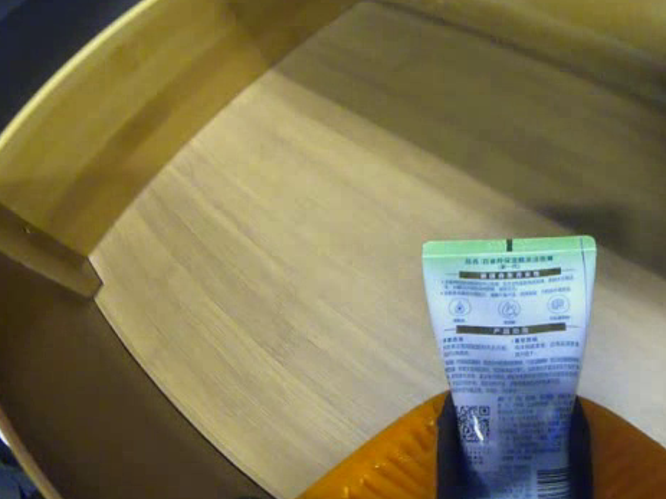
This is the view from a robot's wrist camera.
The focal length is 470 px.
1. Is the open drawer seen at (284, 256) less than 300 mm from the camera?
yes
2. Quick one: depth of the white tube seen at (511, 357)?
105 mm
3. Which is the more faraway one, the spot at pixel (466, 124) or the spot at pixel (281, 473)?
the spot at pixel (466, 124)
4. I need to know which of the spot at pixel (541, 368) and the spot at pixel (131, 167) is farther from the camera.
the spot at pixel (131, 167)
5. The spot at pixel (335, 17) or the spot at pixel (307, 269), which one's closer?
the spot at pixel (307, 269)
6. Depth to the spot at pixel (328, 158), please.
251 mm
